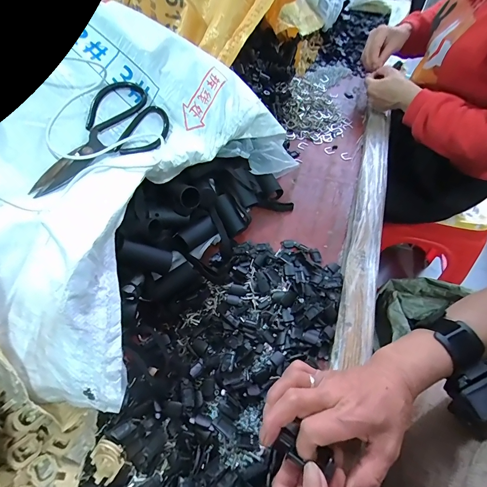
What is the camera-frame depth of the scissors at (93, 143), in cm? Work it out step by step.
Edges: (29, 190), (168, 133)
True size across the line of sight ~ 20.3 cm
Size in pixels = sqrt((168 - 29)**2 + (190 - 133)**2) = 150 px
Focal length ~ 310 px
Depth = focal length * true size / size in pixels = 310 * 20.3 / 150 = 42.0 cm
